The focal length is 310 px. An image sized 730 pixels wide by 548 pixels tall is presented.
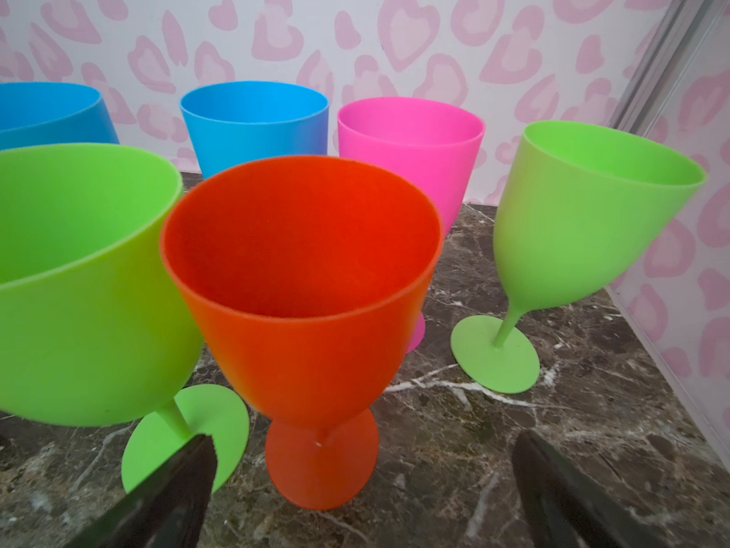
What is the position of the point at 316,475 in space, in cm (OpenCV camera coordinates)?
(-3.0, 11.6, 18.7)

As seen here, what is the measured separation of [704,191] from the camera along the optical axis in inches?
12.68

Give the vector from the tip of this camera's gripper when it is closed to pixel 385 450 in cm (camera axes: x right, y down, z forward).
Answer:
(1.6, 6.0, 11.0)

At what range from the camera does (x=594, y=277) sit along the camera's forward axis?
6.49 inches

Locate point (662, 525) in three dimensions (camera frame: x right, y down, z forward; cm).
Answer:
(18.1, 14.3, 18.6)

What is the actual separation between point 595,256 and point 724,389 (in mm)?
274

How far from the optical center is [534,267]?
0.578 ft

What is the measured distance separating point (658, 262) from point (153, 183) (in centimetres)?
49.3

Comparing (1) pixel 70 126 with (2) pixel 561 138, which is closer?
(1) pixel 70 126

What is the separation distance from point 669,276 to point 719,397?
0.12 m

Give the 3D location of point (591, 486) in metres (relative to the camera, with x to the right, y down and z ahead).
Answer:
(0.056, 0.049, 0.076)

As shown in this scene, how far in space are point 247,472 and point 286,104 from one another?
0.753ft

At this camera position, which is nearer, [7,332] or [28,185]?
[7,332]

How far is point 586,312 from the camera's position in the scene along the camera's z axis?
0.31 metres

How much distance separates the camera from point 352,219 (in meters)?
0.14

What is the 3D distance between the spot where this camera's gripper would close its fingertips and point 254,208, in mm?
91

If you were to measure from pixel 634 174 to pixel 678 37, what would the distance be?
0.30 meters

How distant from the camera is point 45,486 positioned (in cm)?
17.7

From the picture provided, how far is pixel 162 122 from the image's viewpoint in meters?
0.47

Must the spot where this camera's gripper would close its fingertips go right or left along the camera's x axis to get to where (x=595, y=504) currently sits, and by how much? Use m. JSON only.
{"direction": "right", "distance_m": 0.055}

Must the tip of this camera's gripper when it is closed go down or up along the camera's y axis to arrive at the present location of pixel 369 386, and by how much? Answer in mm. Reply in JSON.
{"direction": "up", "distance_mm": 19}

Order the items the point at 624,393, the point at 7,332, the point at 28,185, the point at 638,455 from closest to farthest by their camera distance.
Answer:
the point at 7,332
the point at 28,185
the point at 638,455
the point at 624,393

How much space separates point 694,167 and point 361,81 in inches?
14.42

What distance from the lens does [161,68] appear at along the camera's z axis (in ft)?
1.40

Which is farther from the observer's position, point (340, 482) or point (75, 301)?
point (340, 482)

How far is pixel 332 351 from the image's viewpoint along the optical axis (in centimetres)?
7.2

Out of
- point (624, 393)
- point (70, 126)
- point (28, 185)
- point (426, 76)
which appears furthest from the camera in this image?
point (426, 76)
